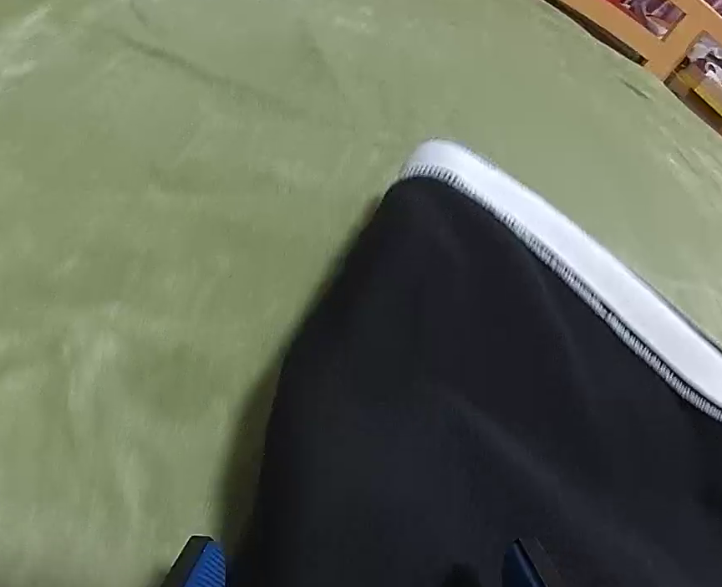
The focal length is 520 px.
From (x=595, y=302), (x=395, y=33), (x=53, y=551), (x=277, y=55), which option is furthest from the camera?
(x=395, y=33)

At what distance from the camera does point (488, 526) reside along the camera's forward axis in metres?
0.14

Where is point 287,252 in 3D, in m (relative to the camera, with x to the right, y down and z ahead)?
(-0.032, -0.019, 0.224)

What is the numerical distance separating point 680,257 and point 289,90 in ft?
1.21

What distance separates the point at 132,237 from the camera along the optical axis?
197 mm

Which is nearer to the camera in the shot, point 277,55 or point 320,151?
point 320,151

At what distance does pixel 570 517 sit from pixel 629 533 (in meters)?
0.03

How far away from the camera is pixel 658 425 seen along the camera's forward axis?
0.644ft

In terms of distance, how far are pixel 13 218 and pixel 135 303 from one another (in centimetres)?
7.3

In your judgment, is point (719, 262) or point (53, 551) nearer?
point (53, 551)

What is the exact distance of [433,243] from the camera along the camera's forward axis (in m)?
0.20

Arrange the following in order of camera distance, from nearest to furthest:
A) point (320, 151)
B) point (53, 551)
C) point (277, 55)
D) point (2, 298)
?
point (53, 551) → point (2, 298) → point (320, 151) → point (277, 55)

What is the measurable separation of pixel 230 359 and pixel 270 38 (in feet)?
0.97

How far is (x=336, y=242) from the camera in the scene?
23.9 cm

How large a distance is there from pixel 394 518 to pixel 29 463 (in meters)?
0.11

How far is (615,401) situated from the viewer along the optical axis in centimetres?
19.3

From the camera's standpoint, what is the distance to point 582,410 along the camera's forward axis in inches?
7.22

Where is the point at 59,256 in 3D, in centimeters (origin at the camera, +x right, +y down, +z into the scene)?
(-11.7, -2.1, 17.8)

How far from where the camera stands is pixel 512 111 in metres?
0.45

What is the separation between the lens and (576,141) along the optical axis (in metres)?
0.47

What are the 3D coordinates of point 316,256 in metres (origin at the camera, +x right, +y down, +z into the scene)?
(-0.020, -0.017, 0.228)

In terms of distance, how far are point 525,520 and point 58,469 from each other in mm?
148

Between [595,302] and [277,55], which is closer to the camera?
[595,302]
